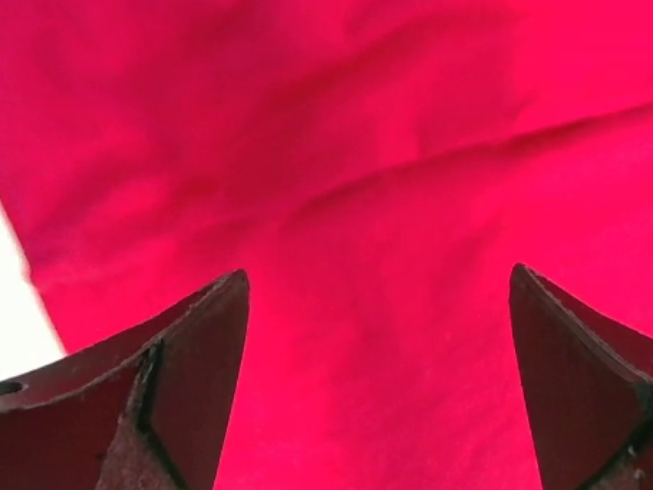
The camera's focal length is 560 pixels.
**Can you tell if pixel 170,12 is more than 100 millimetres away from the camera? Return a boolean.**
True

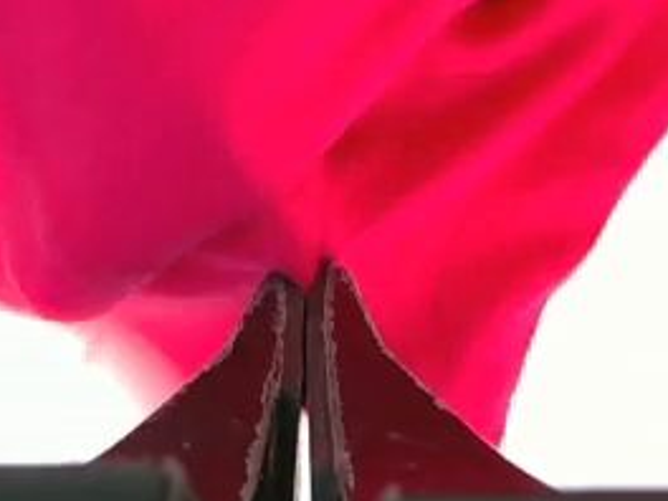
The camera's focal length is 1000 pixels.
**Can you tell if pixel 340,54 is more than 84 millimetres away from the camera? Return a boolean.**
True

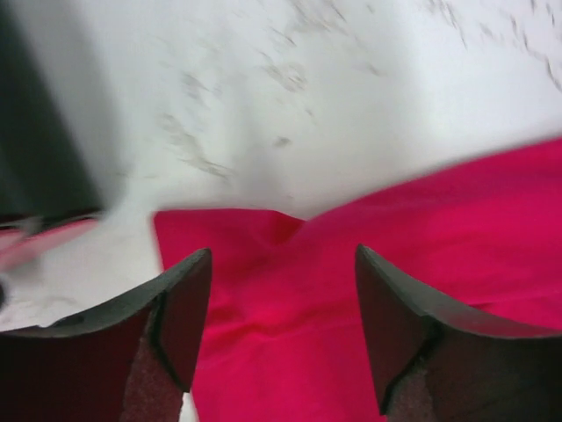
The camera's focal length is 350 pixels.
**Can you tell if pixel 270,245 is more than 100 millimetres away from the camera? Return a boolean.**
True

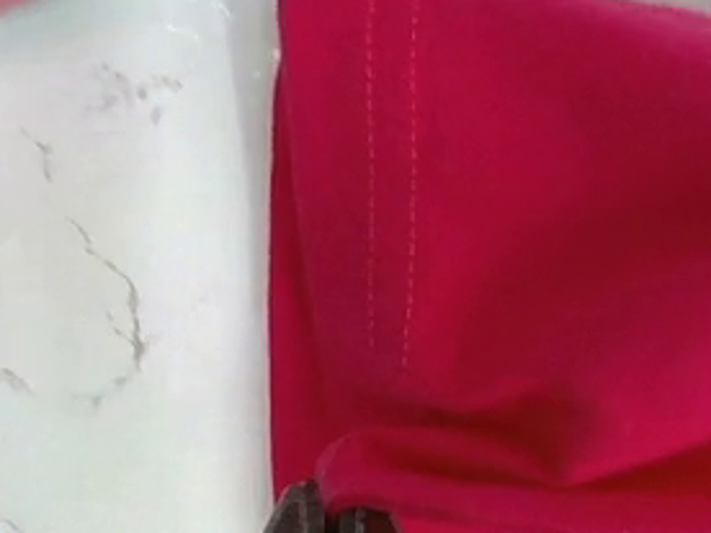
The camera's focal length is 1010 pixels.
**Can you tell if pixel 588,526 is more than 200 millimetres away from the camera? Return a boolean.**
False

